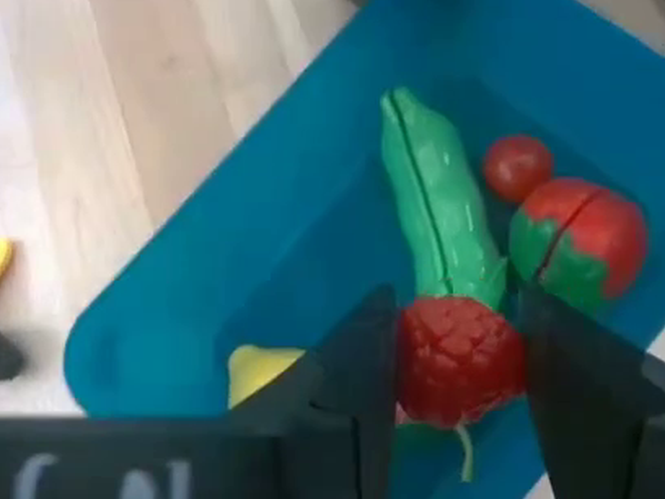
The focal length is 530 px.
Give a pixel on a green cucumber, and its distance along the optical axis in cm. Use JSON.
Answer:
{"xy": [439, 220], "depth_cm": 18.3}

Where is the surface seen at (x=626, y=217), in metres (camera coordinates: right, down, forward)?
(0.098, -0.011, 0.166)

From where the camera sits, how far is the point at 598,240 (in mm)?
165

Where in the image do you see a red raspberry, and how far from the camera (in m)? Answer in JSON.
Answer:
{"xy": [457, 359], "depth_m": 0.093}

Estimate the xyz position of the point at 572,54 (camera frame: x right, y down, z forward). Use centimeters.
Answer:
(8.3, -6.8, 17.2)

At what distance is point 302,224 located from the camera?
0.711 feet

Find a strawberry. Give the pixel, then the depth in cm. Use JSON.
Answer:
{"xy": [581, 247], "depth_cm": 16.6}

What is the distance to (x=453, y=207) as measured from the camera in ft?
0.598

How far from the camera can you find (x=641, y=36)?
8.07 inches

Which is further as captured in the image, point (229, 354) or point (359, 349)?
point (229, 354)

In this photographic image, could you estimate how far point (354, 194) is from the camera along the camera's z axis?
0.218 meters

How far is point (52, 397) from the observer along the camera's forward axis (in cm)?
24.5

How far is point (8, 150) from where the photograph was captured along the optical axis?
27.1cm

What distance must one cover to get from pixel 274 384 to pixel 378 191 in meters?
0.156

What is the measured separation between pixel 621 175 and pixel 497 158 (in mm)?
46

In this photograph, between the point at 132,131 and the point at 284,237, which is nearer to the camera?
the point at 284,237

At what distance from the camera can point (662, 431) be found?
2.03 inches

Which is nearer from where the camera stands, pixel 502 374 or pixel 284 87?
pixel 502 374

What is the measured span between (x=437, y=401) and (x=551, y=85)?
0.462ft

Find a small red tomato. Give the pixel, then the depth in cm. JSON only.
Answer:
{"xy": [517, 168], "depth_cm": 18.9}

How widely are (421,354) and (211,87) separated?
0.643 feet
